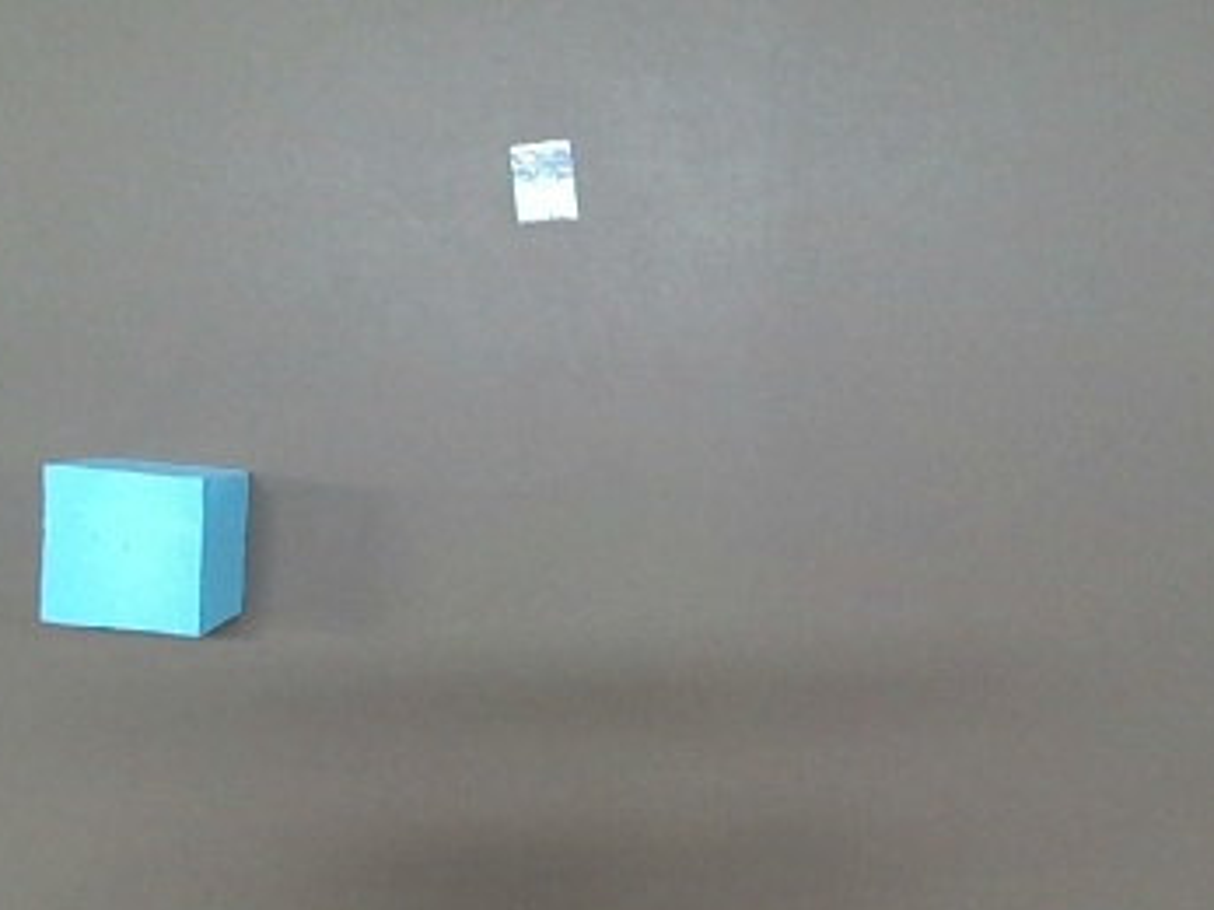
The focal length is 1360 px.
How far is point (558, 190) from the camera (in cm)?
53.0
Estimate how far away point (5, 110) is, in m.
0.53
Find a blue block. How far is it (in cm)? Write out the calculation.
Position in the image: (145, 551)
Edge pixels: (43, 541), (242, 552)
Span in the image = √((242 - 43)² + (552 - 541)²) = 199 px
Actual span ≈ 7.4 cm
Distance from the camera = focal length × actual span / span in the image = 1360 × 7.4 / 199 = 50.6 cm
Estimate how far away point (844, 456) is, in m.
0.55
